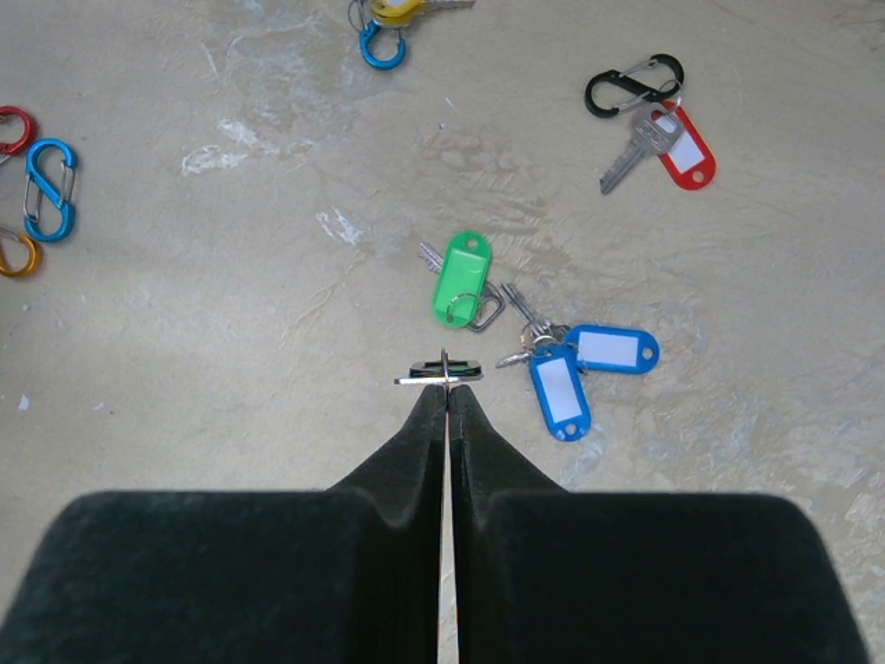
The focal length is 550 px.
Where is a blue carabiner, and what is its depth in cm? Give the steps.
Position in the image: (57, 197)
Opposite edges: (48, 242), (52, 139)
Size in the image = √((52 − 48)² + (242 − 139)²) = 103 px
Real size ≈ 5.2 cm
Depth = focal length × real size / size in the image = 550 × 5.2 / 103 = 27.8 cm
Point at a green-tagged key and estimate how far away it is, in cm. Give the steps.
Position in the image: (468, 255)
Opposite edges: (450, 325), (474, 231)
Size in the image = √((474 − 450)² + (325 − 231)²) = 97 px
Real size ≈ 4.8 cm
Depth = focal length × real size / size in the image = 550 × 4.8 / 97 = 27.2 cm
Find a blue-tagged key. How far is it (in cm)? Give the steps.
Position in the image: (551, 365)
Opposite edges: (548, 346), (572, 440)
Size in the image = √((572 − 548)² + (440 − 346)²) = 97 px
Real size ≈ 4.8 cm
Depth = focal length × real size / size in the image = 550 × 4.8 / 97 = 27.2 cm
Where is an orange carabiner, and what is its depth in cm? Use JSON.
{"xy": [20, 238], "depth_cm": 26.7}
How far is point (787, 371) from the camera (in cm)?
27.3
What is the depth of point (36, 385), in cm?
27.0
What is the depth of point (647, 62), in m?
0.273
